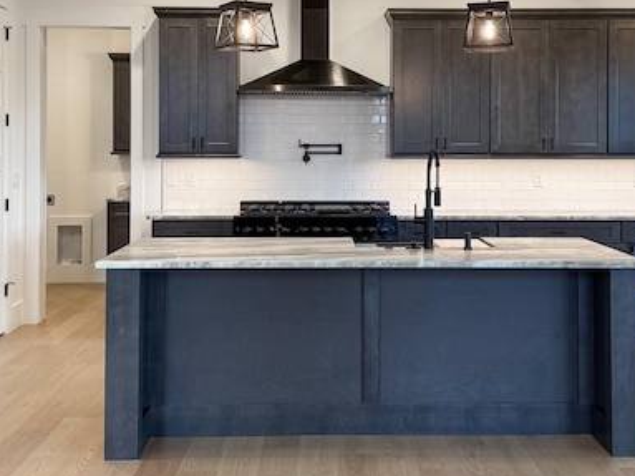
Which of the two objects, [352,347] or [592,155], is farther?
[592,155]

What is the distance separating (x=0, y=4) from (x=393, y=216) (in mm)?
3168

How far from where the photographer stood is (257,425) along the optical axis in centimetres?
396

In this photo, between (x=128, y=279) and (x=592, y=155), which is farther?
(x=592, y=155)

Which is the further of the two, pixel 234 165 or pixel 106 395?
pixel 234 165

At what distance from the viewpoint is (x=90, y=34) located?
353 inches

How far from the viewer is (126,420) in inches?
145

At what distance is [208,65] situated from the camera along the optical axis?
6.46 metres

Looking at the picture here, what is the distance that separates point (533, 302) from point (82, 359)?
3.09 meters

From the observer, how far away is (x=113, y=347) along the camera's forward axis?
3.66 metres

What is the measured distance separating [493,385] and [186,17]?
3.85 m

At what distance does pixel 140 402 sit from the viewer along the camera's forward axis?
3.72 meters

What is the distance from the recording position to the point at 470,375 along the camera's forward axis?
3.89 metres

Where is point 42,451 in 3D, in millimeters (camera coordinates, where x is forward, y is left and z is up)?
(3853, 1180, -917)

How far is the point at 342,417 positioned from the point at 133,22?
4017 mm

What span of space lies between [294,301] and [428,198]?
0.79 metres

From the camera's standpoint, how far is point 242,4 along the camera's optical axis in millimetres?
4188

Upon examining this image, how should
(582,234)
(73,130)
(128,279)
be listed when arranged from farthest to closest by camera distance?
(73,130), (582,234), (128,279)

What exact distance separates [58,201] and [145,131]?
8.85 ft

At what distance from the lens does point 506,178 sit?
6.75 m

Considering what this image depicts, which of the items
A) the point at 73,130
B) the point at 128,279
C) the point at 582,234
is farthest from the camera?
the point at 73,130

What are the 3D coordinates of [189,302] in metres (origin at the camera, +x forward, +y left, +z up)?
(3.89, 0.56, -0.28)

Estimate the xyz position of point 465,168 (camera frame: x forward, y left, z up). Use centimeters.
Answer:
(676, -116, 55)
